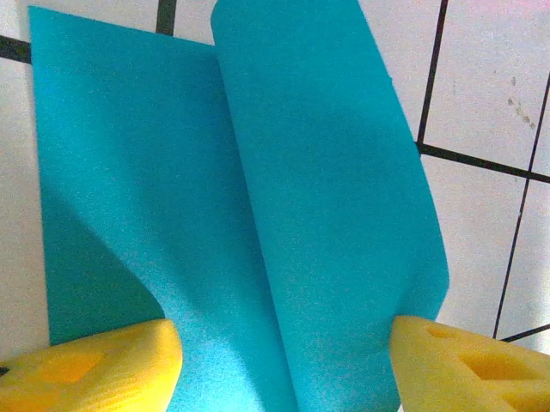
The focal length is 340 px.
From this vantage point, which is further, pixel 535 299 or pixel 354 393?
pixel 535 299

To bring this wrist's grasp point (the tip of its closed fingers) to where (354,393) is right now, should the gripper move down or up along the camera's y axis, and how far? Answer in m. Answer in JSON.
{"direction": "down", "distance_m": 0.020}

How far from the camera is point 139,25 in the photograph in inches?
2.80

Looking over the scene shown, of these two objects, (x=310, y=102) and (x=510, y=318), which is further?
(x=510, y=318)

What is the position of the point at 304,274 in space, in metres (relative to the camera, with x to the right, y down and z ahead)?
(0.008, 0.017, 0.088)

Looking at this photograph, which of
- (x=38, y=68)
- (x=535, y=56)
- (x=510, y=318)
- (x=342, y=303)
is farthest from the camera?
(x=510, y=318)

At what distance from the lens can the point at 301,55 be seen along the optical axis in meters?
0.074

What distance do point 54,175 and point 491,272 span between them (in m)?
0.187

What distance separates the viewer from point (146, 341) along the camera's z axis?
7.7 cm

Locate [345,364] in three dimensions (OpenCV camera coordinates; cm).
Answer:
(2.0, 4.4, 9.5)

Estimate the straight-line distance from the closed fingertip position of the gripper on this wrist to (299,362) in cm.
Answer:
1.2

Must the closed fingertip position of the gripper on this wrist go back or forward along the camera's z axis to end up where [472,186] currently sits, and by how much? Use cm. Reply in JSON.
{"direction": "forward", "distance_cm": 5.2}

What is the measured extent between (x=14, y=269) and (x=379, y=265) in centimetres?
8.2

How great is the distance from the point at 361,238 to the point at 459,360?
33 mm

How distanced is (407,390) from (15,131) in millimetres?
103

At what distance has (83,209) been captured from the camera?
0.235ft

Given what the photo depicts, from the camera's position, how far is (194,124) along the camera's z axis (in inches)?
3.17

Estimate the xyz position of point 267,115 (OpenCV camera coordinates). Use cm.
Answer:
(-0.1, -2.1, 7.8)

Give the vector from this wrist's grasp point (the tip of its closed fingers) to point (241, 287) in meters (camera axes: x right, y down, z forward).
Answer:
(-0.010, -0.012, 0.000)

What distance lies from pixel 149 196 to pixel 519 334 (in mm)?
227

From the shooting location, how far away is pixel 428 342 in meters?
0.074

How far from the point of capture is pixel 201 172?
0.083 m

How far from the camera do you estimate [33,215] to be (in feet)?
0.221

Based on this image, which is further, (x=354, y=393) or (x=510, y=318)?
(x=510, y=318)

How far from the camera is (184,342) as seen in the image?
8.8cm

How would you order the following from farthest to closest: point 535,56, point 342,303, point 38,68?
point 535,56
point 342,303
point 38,68
